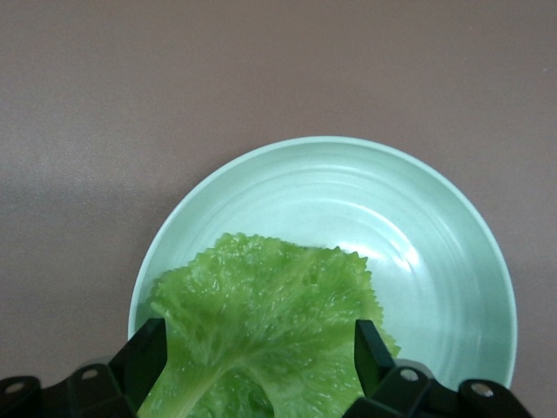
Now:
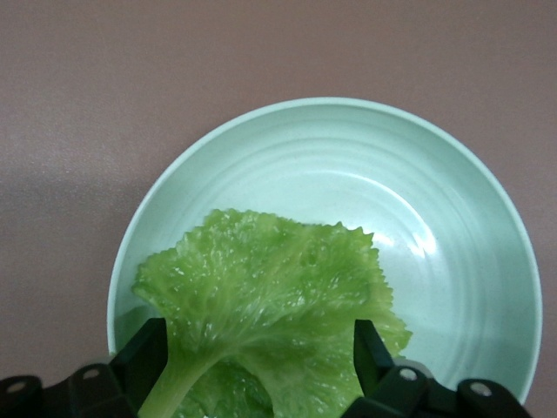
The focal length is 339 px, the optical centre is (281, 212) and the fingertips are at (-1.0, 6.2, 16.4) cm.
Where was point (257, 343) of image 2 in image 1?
[261, 356]
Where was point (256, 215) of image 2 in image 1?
[262, 239]
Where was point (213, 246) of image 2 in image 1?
[223, 266]
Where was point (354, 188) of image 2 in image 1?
[350, 214]
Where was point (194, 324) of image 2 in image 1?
[204, 337]
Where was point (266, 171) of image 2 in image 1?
[272, 198]
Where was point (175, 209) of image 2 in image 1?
[189, 232]
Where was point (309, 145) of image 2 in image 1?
[310, 176]
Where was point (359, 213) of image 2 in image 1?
[354, 237]
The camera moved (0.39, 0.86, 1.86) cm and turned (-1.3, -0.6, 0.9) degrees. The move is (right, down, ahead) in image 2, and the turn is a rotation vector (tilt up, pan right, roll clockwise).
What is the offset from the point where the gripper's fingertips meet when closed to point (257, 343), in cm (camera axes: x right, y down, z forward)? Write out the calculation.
In image 1: (261, 356)
Lens distortion: small
Corrected for the turn = (261, 356) rotated by (1.3, 0.6, -0.9) degrees = (267, 347)
Disparity in x = 267 - 257 = 10 px
Pixels from centre = 267 - 281 = -14 px
Depth = (focal length * move right - pixels from centre * move ahead) / disparity = (339 * 0.39 - (-14) * 1.86) / 10 = (132.21 - (-26.04)) / 10 = 158.25 / 10 = 15.8 cm
Right of the camera = (x - centre x) * depth / focal length = (257 - 281) * 15.8 / 339 = -1.1 cm
Down from the camera = (y - centre y) * depth / focal length = (343 - 212) * 15.8 / 339 = 6.1 cm
Offset = (right, down, depth) - fingertips = (-1.1, 6.1, 15.8) - (-1.0, 6.2, 16.4) = (-0.1, -0.1, -0.6) cm
If I closed now, would that point be between the fingertips? yes
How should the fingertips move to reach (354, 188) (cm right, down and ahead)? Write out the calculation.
In image 1: (350, 214)
Lens distortion: small
Corrected for the turn = (350, 214) rotated by (1.3, 0.6, -0.9) degrees = (354, 205)
Disparity in y = 205 - 188 = 17 px
Pixels from centre = 205 - 212 = -7 px
Depth = (focal length * move down - pixels from centre * move ahead) / disparity = (339 * 0.86 - (-7) * 1.86) / 17 = (291.54 - (-13.02)) / 17 = 304.56 / 17 = 17.9 cm
Right of the camera = (x - centre x) * depth / focal length = (354 - 281) * 17.9 / 339 = 3.9 cm
Down from the camera = (y - centre y) * depth / focal length = (188 - 212) * 17.9 / 339 = -1.3 cm
Offset = (right, down, depth) - fingertips = (3.9, -1.3, 17.9) - (-1.0, 6.2, 16.4) = (4.9, -7.5, 1.5) cm
If I closed now, would that point be between the fingertips? no
